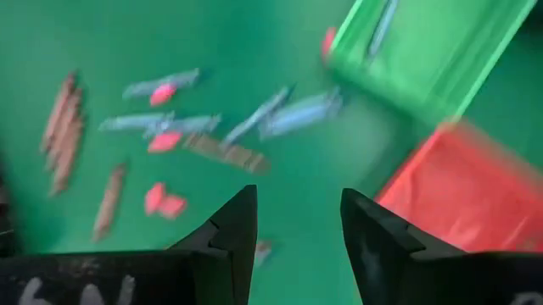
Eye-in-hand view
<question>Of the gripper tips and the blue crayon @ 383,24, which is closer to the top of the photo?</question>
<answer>The blue crayon @ 383,24 is nearer the top of the photo than the gripper tips.</answer>
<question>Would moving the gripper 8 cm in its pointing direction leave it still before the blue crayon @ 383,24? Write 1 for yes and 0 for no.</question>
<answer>1</answer>
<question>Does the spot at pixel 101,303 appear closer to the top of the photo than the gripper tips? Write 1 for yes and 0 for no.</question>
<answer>0.</answer>
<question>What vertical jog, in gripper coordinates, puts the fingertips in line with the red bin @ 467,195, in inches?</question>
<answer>The TCP, moving up or down in the tool frame to center on the red bin @ 467,195, needs to go 2.8 in down.</answer>
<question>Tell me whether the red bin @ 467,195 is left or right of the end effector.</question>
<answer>Hmm, right.</answer>
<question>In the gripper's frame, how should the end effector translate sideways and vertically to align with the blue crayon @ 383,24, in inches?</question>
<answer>It's 3.5 in to the right and 3.1 in up.</answer>
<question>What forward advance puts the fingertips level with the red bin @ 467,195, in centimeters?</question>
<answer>The red bin @ 467,195 is 13.1 cm ahead.</answer>
